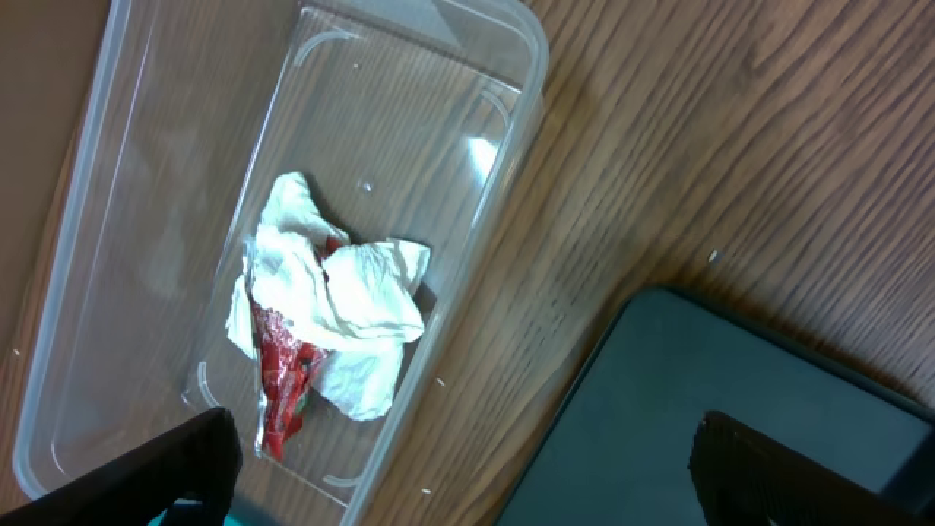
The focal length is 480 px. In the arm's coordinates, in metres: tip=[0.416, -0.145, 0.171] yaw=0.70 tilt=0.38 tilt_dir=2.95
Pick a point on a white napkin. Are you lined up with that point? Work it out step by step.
White napkin: at (352, 314)
Going straight down, the gripper lands at: (542, 283)
Offset right in the picture ≈ -0.100 m
Offset up in the picture ≈ -0.016 m
Picture right, in the arm's axes = (cos(yaw), sin(yaw)) = (cos(0.70), sin(0.70)) = (0.765, 0.644)
Picture up, in the arm's axes = (-sin(yaw), cos(yaw)) = (-0.644, 0.765)
Move = offset right × picture right + offset up × picture up = -0.100 × (0.765, 0.644) + (-0.016) × (-0.644, 0.765) = (-0.066, -0.077) m
New position = tip + move = (0.416, -0.145) + (-0.066, -0.077) = (0.350, -0.222) m
Distance to move = √((-0.066)² + (-0.077)²) = 0.101 m
Lined up (within 0.02 m)? 0.101 ≥ 0.02, so no
